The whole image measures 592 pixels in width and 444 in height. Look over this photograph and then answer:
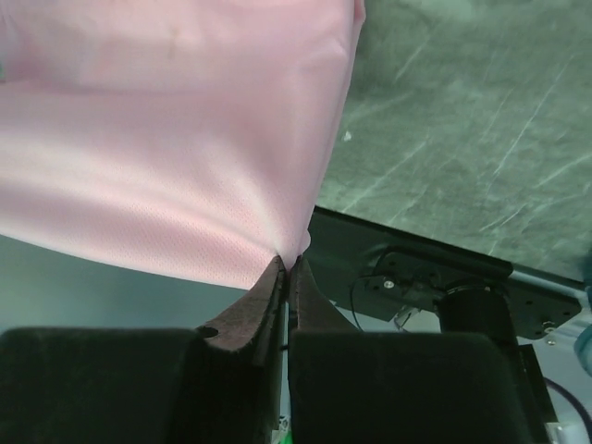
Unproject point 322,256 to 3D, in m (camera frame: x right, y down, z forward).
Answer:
(0.019, 0.036, 0.361)

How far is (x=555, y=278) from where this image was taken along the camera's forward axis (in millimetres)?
337

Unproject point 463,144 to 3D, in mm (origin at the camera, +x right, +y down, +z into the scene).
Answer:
(116, -54, 261)

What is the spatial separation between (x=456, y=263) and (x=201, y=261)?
0.26 meters

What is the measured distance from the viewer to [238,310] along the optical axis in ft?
0.29

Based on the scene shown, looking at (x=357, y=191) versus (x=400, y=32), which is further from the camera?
(x=357, y=191)

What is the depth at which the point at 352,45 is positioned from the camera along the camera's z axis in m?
0.21

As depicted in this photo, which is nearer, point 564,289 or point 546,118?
point 546,118

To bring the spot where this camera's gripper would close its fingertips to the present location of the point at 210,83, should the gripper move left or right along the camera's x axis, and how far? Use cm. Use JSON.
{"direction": "left", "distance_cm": 5.4}

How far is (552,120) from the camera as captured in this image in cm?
24.0

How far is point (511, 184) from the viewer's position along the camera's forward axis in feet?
0.91

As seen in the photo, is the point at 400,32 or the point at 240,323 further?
the point at 400,32

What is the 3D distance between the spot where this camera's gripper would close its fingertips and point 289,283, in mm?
34

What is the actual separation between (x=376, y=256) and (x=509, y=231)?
0.379ft

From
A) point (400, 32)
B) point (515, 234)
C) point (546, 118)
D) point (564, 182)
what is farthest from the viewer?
point (515, 234)

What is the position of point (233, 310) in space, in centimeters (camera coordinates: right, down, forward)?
(-1.7, 2.2, 9.0)

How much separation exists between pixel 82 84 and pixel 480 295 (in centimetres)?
35.3

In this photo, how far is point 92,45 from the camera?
23.4cm

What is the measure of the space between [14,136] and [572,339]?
0.52 metres

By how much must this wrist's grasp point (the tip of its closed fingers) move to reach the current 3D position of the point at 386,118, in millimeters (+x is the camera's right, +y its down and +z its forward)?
(64, -90, 107)

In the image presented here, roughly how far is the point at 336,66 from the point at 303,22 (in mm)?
34

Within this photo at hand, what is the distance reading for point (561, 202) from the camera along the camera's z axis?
0.28 m

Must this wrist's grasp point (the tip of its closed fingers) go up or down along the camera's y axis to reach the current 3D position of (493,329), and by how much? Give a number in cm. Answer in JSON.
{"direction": "down", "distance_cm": 7.1}

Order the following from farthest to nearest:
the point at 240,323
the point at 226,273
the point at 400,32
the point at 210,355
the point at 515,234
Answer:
the point at 515,234 → the point at 400,32 → the point at 226,273 → the point at 240,323 → the point at 210,355

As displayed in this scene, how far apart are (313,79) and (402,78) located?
0.07m

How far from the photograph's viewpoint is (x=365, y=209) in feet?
1.03

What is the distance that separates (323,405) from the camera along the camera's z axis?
3.0 cm
